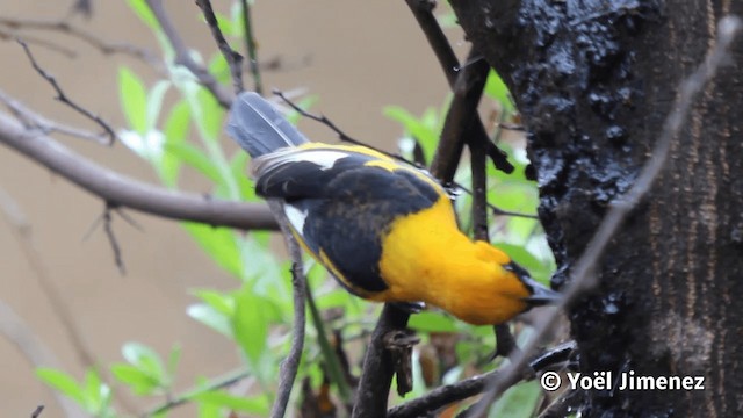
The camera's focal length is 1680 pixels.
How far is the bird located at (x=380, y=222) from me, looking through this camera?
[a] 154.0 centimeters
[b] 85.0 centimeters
b
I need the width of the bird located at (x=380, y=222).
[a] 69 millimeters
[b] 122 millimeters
a
